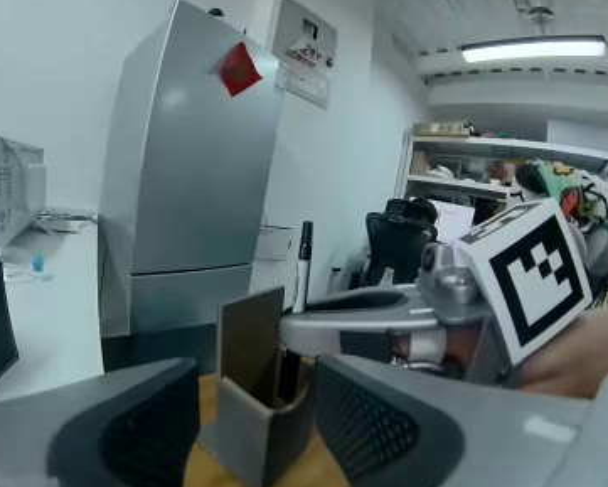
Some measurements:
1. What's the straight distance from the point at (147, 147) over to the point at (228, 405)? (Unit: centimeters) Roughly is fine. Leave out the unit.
64
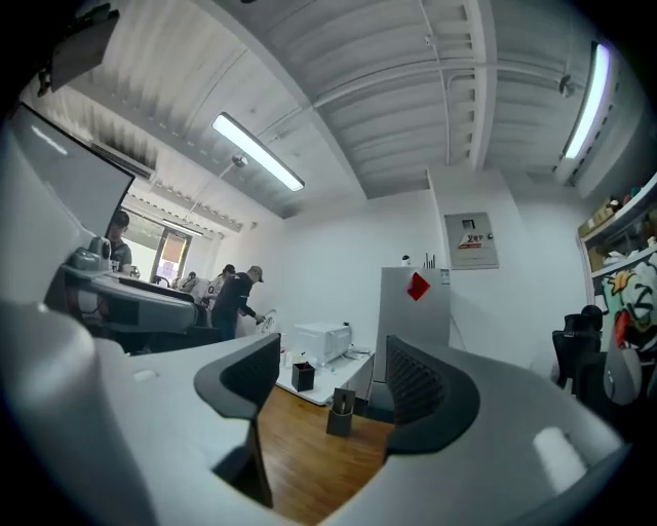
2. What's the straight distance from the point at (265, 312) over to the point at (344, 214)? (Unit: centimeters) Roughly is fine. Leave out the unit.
201
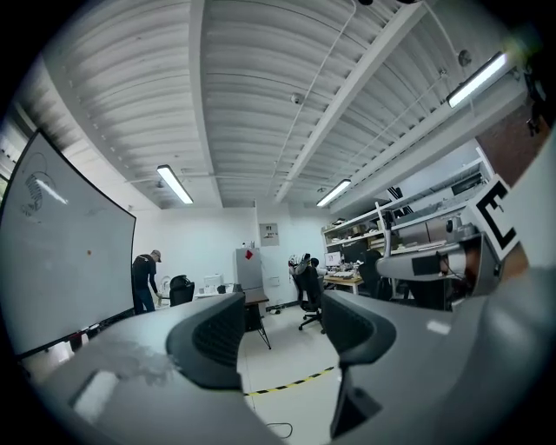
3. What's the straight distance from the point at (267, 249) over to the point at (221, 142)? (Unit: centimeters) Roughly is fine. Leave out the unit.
233
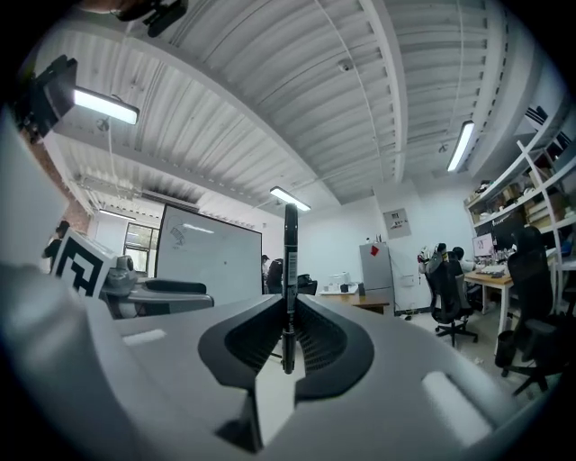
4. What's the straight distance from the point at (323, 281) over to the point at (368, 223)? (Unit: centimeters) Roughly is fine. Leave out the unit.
173
